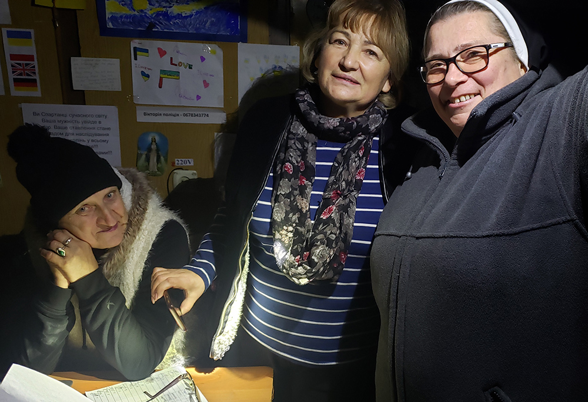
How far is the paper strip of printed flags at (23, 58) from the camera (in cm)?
121.8
